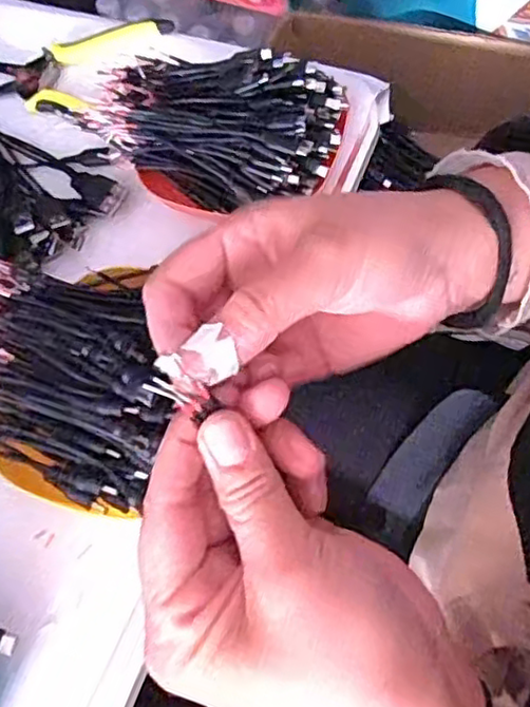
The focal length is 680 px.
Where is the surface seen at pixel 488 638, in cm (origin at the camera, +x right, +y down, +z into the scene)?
(10.3, 12.3, 33.2)

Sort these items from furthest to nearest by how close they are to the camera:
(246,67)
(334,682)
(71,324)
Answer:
(246,67)
(71,324)
(334,682)

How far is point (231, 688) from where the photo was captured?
230 millimetres

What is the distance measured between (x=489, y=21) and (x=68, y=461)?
63.0cm

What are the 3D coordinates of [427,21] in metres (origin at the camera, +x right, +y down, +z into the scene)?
(0.195, -0.404, 0.747)

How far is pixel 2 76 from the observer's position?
0.556m

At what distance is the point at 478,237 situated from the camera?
10.49 inches

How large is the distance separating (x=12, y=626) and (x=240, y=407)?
8.83 inches

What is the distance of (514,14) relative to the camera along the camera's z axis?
26.15 inches

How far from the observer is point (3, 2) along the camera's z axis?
0.619 m

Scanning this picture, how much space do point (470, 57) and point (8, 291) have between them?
1.913 ft

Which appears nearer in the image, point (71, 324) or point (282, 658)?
point (282, 658)

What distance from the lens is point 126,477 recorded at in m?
0.383

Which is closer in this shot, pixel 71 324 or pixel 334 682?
pixel 334 682

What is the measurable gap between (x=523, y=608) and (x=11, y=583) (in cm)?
26.2

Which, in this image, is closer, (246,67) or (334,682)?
(334,682)

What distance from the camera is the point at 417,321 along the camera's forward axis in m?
0.277

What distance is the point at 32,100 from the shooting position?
53.7 centimetres

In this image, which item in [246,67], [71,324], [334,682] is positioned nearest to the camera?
[334,682]

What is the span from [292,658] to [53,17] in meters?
0.558

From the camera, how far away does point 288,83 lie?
41.7cm

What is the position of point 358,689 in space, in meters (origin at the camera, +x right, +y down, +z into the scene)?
(0.029, 0.093, 0.220)

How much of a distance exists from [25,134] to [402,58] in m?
0.461
